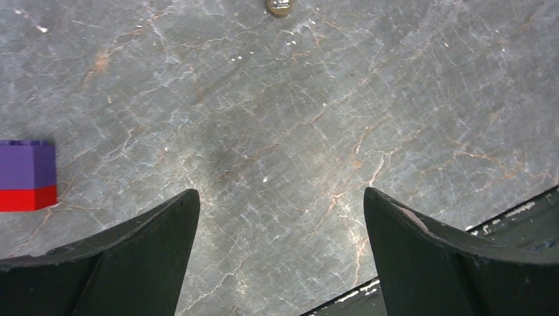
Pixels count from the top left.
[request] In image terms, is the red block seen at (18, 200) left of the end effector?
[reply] Yes
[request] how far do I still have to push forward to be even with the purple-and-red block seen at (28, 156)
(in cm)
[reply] I'd say 7.6 cm.
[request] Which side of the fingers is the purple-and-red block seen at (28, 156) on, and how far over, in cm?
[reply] 21.7 cm to the left or so.
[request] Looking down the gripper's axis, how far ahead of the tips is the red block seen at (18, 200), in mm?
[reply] 47 mm from the fingertips.
